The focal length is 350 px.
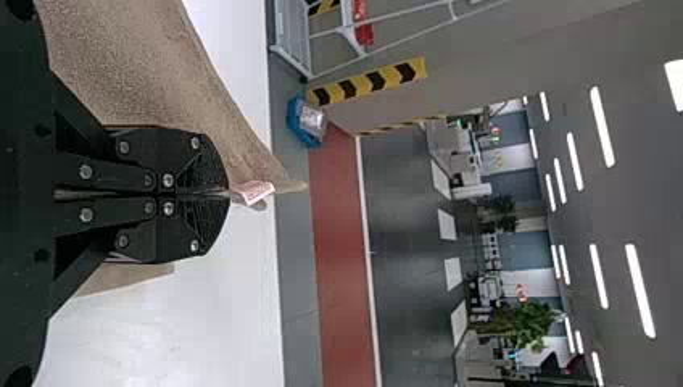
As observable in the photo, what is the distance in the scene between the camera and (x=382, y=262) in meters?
3.375

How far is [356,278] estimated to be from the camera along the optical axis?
110.61 inches

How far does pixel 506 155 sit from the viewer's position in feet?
43.323

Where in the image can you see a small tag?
[253,191]

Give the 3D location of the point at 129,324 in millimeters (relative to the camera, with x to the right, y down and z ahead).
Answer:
(-174, 107, 278)

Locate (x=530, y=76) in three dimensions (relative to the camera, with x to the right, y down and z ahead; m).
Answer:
(1.157, -0.726, 2.185)

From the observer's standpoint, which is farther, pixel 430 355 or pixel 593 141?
pixel 593 141

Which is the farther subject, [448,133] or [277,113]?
[448,133]

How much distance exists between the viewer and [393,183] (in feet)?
13.459

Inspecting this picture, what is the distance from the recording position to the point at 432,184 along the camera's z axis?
20.646ft

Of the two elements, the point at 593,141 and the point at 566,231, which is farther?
the point at 566,231

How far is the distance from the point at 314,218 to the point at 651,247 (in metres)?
4.492

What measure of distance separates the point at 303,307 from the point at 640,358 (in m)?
6.052

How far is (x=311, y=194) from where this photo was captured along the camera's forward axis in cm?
231.1

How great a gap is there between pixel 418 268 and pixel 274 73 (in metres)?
3.293

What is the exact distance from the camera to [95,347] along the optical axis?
10.02 inches

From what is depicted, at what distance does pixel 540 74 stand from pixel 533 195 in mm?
11965

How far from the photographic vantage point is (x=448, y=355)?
536.5cm
